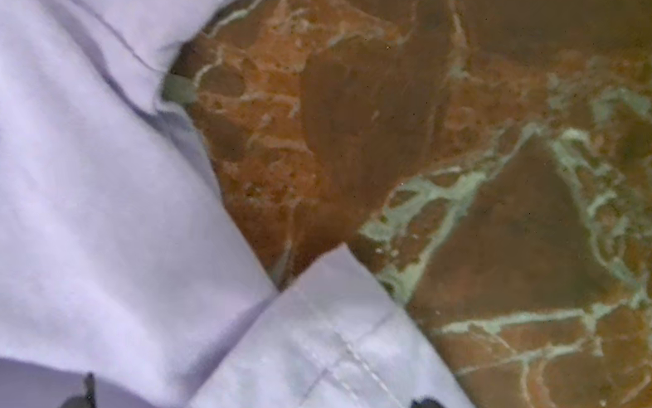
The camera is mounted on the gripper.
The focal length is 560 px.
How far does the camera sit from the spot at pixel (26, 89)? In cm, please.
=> approx. 11.4 centimetres
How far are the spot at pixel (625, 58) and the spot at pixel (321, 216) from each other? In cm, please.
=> approx. 7.5 centimetres
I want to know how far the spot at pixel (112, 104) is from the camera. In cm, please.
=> approx. 11.7 centimetres
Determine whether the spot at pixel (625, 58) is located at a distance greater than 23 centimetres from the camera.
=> no
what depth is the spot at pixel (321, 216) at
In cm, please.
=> approx. 13.2 centimetres
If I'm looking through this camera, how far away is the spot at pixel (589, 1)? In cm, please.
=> approx. 12.8 centimetres
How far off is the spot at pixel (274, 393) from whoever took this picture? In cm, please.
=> approx. 13.1 centimetres
